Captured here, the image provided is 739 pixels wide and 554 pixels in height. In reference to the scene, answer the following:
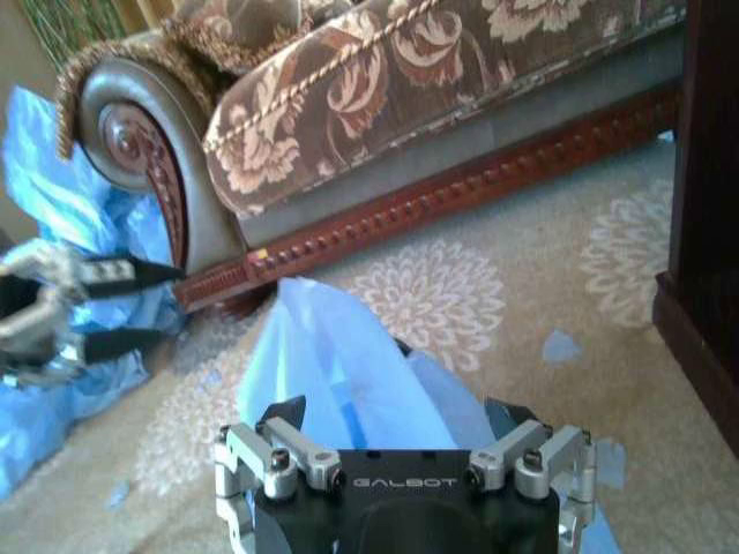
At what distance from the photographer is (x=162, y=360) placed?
116.4 cm

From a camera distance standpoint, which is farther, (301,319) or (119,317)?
(119,317)

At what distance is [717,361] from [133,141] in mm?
1152

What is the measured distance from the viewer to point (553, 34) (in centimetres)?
68.2

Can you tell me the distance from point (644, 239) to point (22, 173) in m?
1.826

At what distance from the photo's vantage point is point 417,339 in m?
0.813

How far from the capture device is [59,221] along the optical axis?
4.139 ft

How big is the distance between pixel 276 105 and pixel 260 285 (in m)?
0.406

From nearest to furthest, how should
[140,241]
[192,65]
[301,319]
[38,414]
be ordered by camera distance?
[301,319] → [192,65] → [38,414] → [140,241]

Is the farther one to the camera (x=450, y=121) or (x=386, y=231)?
(x=386, y=231)

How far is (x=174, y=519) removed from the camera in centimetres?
74.1

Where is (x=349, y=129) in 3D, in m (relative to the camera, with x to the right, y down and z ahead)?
(-0.051, -0.243, 0.787)

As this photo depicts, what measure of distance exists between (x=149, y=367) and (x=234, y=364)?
355 mm

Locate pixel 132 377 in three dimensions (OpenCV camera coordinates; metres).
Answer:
(-0.720, 0.210, 1.111)

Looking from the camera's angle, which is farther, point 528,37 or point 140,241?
point 140,241

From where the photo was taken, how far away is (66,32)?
2063 mm

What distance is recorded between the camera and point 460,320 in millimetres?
807

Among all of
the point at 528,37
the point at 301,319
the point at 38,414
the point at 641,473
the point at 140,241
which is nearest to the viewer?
the point at 301,319

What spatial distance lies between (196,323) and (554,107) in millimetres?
1134

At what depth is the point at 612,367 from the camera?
0.608 meters

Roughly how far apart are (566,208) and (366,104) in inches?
20.41

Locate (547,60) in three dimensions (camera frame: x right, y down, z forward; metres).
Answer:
(0.326, -0.314, 0.697)

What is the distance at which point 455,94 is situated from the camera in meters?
0.737
